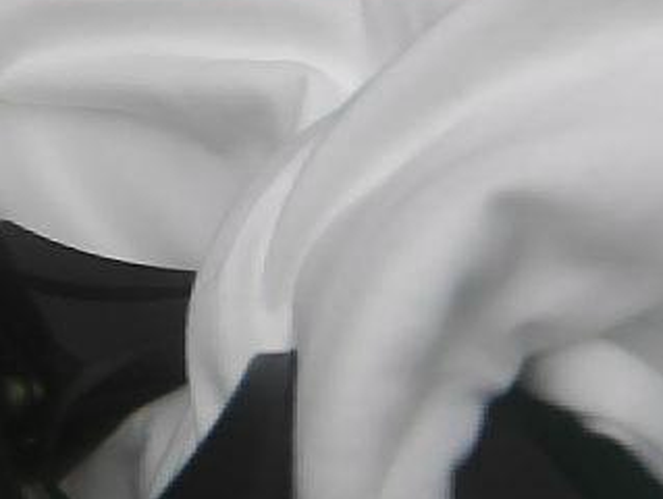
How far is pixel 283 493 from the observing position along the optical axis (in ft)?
0.30

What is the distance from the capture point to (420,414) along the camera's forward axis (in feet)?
0.32

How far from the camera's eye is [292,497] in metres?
0.09

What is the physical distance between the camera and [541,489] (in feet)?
0.29

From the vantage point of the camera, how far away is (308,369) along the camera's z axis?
0.10m

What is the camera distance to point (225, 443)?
0.10 metres

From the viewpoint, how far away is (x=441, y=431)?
100 millimetres
